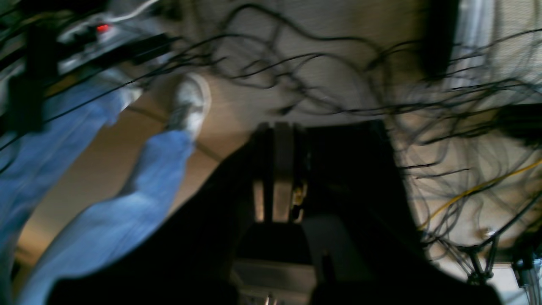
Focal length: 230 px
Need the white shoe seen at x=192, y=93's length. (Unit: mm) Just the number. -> 188
